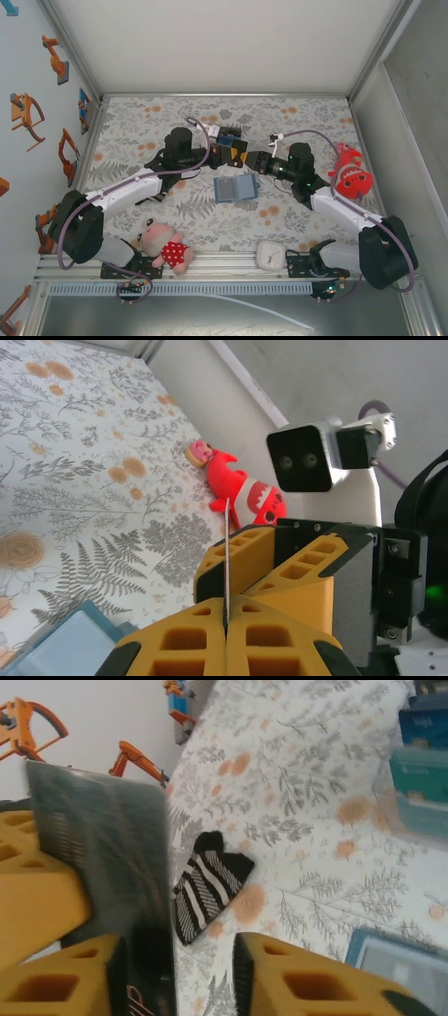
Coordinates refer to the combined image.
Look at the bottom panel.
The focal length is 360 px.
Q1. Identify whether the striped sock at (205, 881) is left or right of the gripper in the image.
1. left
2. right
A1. 2

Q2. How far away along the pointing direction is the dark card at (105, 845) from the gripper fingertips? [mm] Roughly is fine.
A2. 8 millimetres

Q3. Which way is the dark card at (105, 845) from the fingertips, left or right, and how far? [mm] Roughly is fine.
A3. Left 19 millimetres

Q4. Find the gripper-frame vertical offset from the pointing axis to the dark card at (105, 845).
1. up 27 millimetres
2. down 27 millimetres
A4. 1

